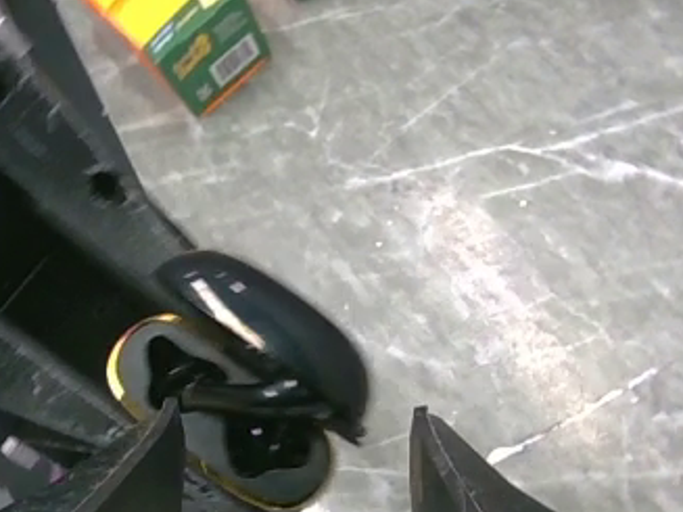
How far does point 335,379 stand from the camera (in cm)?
16.0

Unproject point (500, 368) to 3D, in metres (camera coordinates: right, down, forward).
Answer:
(0.090, 0.065, 0.466)

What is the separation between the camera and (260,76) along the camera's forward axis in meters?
0.582

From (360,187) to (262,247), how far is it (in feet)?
0.242

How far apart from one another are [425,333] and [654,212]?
0.149 metres

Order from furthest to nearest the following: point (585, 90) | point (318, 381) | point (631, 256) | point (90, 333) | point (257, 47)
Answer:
point (257, 47)
point (585, 90)
point (631, 256)
point (90, 333)
point (318, 381)

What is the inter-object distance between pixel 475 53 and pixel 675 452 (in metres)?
0.278

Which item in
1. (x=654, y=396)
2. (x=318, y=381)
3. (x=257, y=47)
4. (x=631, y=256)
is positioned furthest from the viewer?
(x=257, y=47)

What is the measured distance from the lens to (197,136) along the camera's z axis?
57.5 cm

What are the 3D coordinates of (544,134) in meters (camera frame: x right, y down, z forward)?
(0.124, -0.073, 0.515)

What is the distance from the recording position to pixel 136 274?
0.189 metres

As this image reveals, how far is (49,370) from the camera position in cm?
18.0

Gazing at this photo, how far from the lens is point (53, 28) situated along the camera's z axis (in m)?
0.654

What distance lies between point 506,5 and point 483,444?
290 mm

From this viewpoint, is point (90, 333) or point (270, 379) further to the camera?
point (90, 333)

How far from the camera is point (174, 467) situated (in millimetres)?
138

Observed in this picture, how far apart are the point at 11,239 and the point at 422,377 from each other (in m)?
0.309

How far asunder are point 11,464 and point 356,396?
41.8cm

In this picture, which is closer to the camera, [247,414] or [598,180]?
[247,414]

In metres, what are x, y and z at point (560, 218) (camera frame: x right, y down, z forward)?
(0.129, -0.021, 0.492)

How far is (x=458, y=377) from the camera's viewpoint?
0.470 metres

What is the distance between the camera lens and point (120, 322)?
222mm

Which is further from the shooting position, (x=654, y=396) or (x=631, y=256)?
(x=631, y=256)
